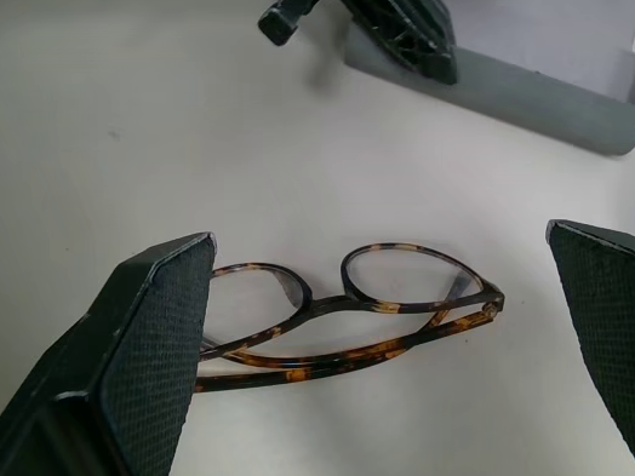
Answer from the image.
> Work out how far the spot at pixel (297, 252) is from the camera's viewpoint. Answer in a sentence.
The estimated depth of the spot at pixel (297, 252) from the camera is 18.7cm.
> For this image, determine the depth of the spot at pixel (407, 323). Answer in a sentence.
The spot at pixel (407, 323) has a depth from the camera of 17.8cm.
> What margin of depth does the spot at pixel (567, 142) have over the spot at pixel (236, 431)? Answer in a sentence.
Relative to the camera, the spot at pixel (567, 142) is deeper than the spot at pixel (236, 431) by 8.3cm.
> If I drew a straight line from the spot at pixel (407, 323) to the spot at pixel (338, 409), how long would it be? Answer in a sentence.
The real-world distance between the spot at pixel (407, 323) and the spot at pixel (338, 409) is approximately 4.1cm.
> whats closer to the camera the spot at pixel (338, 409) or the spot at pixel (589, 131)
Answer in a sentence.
Of the spot at pixel (589, 131) and the spot at pixel (338, 409), the one nearer the lens is the spot at pixel (338, 409).
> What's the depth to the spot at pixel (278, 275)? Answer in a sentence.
Looking through the camera, the spot at pixel (278, 275) is about 18.1cm away.
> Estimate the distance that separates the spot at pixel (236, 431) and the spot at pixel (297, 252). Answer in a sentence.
The segment joining the spot at pixel (236, 431) and the spot at pixel (297, 252) has a length of 6.8cm.
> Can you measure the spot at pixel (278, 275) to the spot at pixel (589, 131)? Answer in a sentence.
The Euclidean distance from the spot at pixel (278, 275) to the spot at pixel (589, 131) measures 16.3cm.
